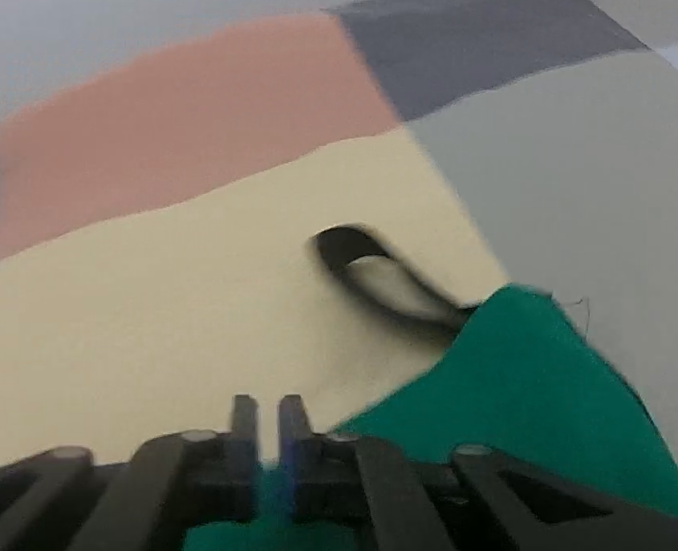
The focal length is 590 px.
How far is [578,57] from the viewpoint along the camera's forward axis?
28.6 cm

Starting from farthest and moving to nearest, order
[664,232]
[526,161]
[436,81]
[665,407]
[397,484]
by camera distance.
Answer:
[436,81]
[526,161]
[664,232]
[665,407]
[397,484]

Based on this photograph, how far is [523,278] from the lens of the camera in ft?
0.669

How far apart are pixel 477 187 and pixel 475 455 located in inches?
6.72

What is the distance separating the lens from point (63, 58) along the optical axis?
3.972 feet

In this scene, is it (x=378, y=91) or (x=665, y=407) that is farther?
(x=378, y=91)

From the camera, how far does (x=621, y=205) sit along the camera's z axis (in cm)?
21.6

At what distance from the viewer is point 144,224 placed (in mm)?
271

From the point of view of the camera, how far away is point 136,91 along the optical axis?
1.064 feet

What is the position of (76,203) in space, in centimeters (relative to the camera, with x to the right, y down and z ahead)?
(-13.6, -3.8, 28.9)

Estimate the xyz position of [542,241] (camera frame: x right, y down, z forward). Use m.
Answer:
(0.076, -0.013, 0.213)

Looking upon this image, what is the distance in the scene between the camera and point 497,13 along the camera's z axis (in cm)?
32.1

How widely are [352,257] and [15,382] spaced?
14.8 centimetres

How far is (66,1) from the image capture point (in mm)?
1121

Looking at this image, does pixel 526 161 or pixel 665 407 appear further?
pixel 526 161

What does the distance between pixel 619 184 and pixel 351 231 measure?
4.44 inches

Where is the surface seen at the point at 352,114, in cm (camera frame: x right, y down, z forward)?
(0.8, -7.9, 28.7)

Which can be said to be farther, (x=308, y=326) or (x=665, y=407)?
(x=308, y=326)

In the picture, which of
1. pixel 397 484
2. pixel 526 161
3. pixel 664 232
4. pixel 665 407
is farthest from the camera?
pixel 526 161

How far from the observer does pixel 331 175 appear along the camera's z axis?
264mm

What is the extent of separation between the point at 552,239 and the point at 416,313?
0.200ft

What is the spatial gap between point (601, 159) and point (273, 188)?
0.146 meters

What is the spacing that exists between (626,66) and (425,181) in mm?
139
